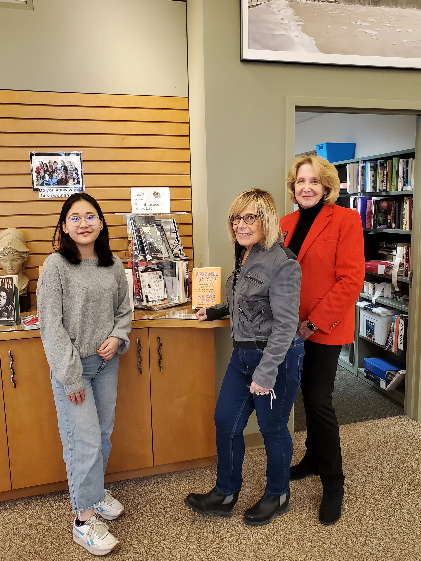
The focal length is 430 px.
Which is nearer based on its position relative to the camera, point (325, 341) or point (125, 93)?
point (325, 341)

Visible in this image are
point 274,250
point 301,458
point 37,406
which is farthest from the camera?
point 301,458

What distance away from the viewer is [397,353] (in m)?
3.66

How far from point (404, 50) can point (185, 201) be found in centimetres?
175

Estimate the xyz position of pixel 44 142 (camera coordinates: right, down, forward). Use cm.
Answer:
(-109, -90, 281)

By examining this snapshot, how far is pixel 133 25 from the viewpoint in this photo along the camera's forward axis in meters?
2.82

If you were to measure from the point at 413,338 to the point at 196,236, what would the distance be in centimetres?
178

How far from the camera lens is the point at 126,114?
289 centimetres

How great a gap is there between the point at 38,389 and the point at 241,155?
1.78 m

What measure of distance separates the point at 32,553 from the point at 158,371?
1028mm

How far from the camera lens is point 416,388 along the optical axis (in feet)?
10.4

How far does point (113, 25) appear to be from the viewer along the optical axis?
2784 millimetres

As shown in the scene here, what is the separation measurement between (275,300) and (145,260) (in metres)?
0.99

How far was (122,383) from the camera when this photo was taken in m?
2.43

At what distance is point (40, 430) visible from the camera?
2.33m

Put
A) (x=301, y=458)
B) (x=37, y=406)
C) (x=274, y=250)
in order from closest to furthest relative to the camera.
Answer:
1. (x=274, y=250)
2. (x=37, y=406)
3. (x=301, y=458)

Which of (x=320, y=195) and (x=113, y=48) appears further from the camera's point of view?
(x=113, y=48)

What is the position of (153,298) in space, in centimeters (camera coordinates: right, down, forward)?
(-34, 11, 259)

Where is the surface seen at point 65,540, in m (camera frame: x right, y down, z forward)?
(-0.70, 1.26, 2.09)

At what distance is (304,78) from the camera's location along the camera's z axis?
8.76 feet

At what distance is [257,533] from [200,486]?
1.60ft

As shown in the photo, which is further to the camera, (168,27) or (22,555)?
(168,27)

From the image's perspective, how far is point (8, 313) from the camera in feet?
7.49
